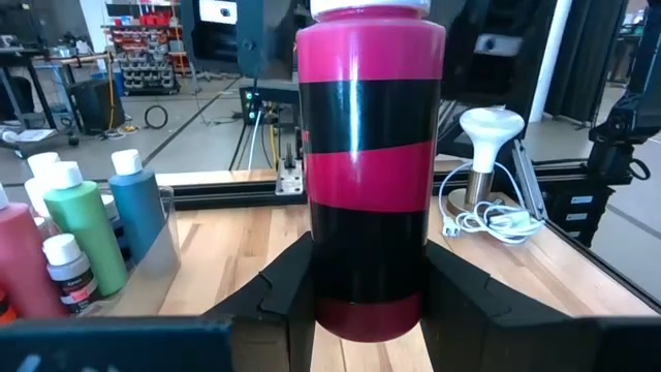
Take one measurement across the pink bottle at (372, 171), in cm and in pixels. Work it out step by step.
Real size ≈ 3.0 cm
Opposite edges: (306, 171), (432, 171)
Apparent size = 432 - 306 = 126 px
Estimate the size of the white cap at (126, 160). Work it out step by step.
Real size ≈ 2.9 cm
Opposite edges: (124, 150), (129, 174)
Apparent size = sqrt((129 - 124)^2 + (174 - 150)^2) = 25 px
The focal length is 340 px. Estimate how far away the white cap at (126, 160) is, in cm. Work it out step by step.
Depth = focal length * real size / apparent size = 340 * 2.9 / 25 = 39.4 cm
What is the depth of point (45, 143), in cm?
337.7
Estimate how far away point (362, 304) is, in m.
0.082
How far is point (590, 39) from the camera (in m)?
3.440
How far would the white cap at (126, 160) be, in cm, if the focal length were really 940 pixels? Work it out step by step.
Depth = focal length * real size / apparent size = 940 * 2.9 / 25 = 109.0 cm
